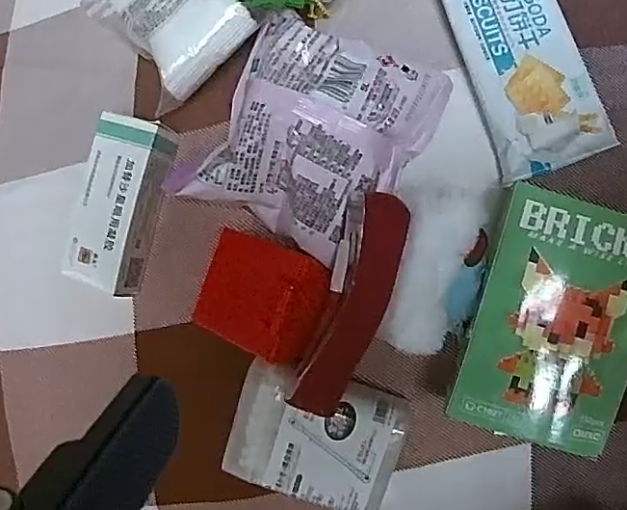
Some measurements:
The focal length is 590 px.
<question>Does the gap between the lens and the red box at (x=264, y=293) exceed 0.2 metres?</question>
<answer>Yep.</answer>
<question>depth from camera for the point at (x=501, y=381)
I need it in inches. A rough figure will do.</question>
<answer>Approximately 9 inches.</answer>
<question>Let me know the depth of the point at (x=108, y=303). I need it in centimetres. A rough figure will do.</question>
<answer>Approximately 30 centimetres.</answer>
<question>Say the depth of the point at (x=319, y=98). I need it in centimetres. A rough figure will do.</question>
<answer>Approximately 28 centimetres.</answer>
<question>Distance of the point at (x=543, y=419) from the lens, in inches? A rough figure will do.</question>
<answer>Approximately 9 inches.</answer>
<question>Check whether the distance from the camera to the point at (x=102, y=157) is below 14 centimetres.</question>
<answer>Nope.</answer>
